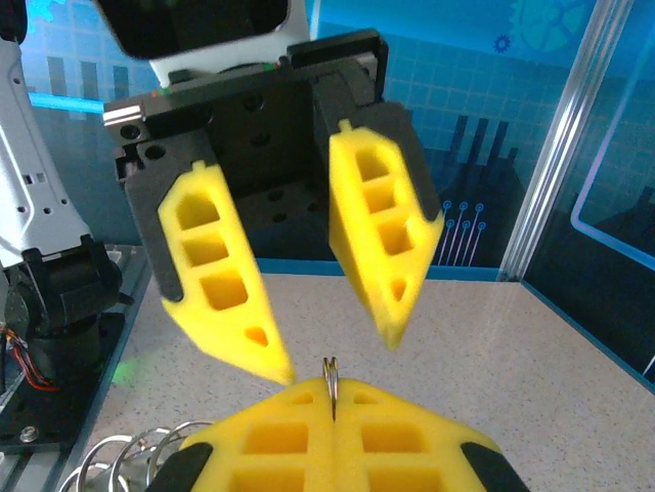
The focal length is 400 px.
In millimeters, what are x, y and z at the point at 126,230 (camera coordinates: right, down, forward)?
(-356, -35, 699)

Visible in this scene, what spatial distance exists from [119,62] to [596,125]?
0.807m

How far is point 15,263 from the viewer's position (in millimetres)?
343

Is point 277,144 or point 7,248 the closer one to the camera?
point 277,144

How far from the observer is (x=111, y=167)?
649mm

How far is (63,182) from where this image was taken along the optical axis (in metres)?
0.644

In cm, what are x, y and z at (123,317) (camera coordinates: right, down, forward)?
(-27.1, 8.8, 52.4)

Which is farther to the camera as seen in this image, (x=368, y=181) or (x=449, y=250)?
(x=449, y=250)

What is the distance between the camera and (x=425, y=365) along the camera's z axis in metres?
0.537

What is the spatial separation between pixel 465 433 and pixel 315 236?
717 millimetres

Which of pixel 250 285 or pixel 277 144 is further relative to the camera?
pixel 277 144

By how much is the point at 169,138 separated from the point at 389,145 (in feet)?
0.220

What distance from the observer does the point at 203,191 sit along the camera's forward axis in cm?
11.3

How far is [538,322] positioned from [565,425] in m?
0.245

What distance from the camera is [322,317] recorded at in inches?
23.79

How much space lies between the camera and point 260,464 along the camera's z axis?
58mm

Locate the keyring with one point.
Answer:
[331, 379]

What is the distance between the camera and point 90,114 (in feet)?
2.001
